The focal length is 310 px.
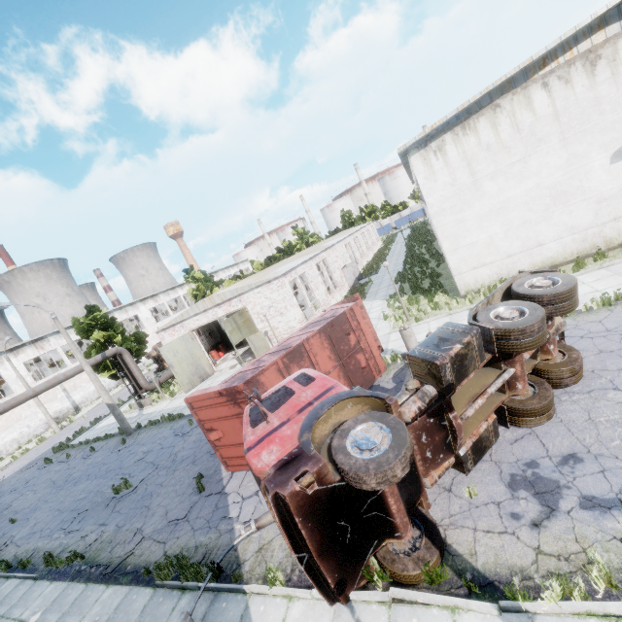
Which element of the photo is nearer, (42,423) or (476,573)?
(476,573)

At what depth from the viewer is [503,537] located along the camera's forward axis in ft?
17.5

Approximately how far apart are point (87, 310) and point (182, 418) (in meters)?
14.2

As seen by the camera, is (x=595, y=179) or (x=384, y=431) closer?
(x=384, y=431)

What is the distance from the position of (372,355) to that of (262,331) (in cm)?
1161

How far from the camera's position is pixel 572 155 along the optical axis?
13086mm

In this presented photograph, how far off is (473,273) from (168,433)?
18.3m

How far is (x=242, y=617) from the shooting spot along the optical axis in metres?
6.05

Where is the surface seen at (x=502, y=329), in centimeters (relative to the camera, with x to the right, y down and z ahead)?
(394, 39, 639)

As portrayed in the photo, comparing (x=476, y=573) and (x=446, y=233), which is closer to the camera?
(x=476, y=573)

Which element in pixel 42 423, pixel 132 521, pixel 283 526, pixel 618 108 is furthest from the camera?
pixel 42 423

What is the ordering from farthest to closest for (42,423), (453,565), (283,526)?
1. (42,423)
2. (453,565)
3. (283,526)

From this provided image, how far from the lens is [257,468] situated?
511cm

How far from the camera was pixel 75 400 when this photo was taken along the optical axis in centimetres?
3762

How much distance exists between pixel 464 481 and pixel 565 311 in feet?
14.4

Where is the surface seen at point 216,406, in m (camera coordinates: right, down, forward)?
(-2.99, 3.03, 9.83)

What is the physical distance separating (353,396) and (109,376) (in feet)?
90.7

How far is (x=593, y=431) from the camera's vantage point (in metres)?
6.39

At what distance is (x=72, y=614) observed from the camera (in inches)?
317

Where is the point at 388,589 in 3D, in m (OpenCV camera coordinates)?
(1.34, 4.82, 5.38)

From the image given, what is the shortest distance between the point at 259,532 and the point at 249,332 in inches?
582

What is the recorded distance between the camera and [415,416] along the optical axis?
5.71 m

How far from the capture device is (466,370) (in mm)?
6234
